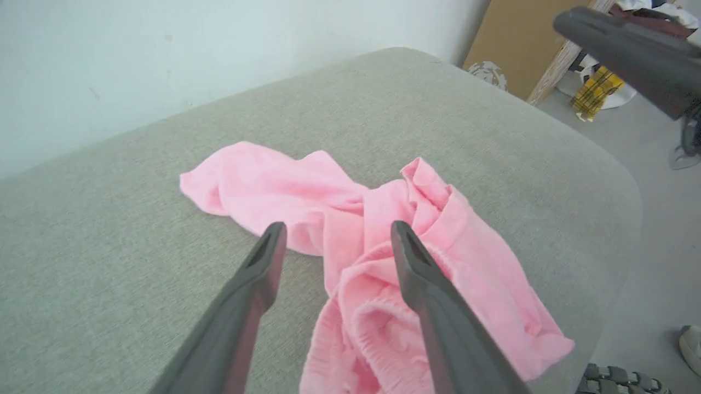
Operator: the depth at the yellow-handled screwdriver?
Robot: There isn't a yellow-handled screwdriver in this view.
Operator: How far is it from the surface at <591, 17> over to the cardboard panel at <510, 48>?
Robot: roughly 0.983 m
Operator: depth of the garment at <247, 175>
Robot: roughly 0.229 m
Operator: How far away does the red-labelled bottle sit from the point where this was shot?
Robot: I can't spot any red-labelled bottle.
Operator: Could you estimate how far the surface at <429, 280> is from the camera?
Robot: roughly 0.075 m
